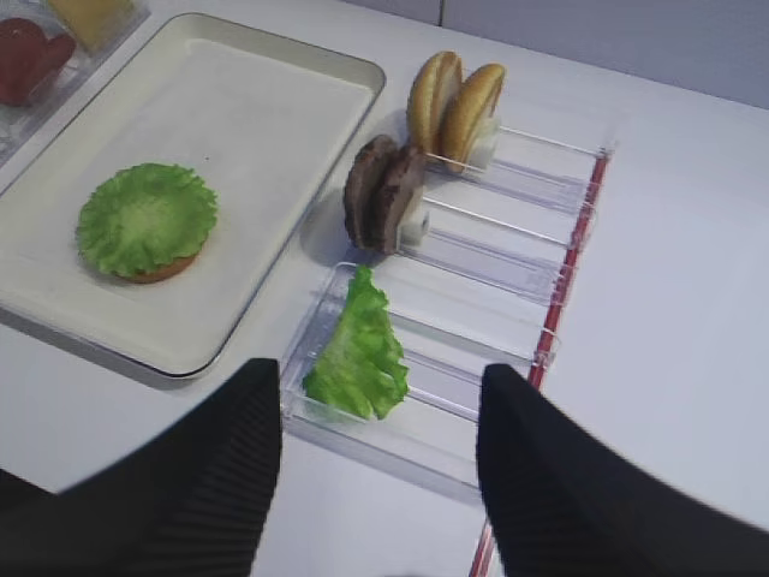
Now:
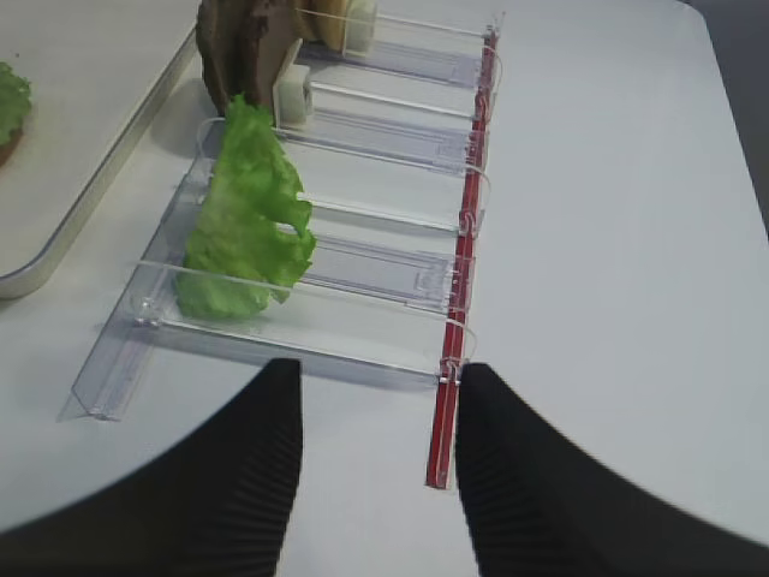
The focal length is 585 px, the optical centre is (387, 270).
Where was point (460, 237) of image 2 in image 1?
[533, 367]
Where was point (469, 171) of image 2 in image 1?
[553, 304]
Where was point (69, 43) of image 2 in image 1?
[246, 148]
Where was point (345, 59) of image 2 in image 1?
[463, 177]
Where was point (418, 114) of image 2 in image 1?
[518, 239]
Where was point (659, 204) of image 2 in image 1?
[725, 360]
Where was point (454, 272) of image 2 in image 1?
hidden
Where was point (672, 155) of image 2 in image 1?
[752, 308]
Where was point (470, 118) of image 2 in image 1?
[565, 246]
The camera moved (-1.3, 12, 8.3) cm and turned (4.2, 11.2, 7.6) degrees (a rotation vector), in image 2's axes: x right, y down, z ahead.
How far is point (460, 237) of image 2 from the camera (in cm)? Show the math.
Match in image 1: (533, 367)
Lens distortion: small
Without the rotation = (533, 367) rotated by (-4.2, -11.2, -7.6) degrees = (431, 396)
Parallax in y = 396 - 237 = 159 px
Pixels from centre = 396 - 270 = 126 px
Depth = (focal length × move down - pixels from centre × move ahead) / parallax = (585 × 12 - 126 × 8.3) / 159 = (7020 - 1045.8) / 159 = 5974.2 / 159 = 37.6 cm
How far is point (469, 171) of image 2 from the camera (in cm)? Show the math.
Match in image 1: (553, 304)
Lens distortion: small
Without the rotation = (553, 304) rotated by (-4.2, -11.2, -7.6) degrees = (441, 331)
Parallax in y = 331 - 171 = 160 px
Pixels from centre = 331 - 270 = 61 px
Depth = (focal length × move down - pixels from centre × move ahead) / parallax = (585 × 12 - 61 × 8.3) / 160 = (7020 - 506.3) / 160 = 6513.7 / 160 = 40.7 cm
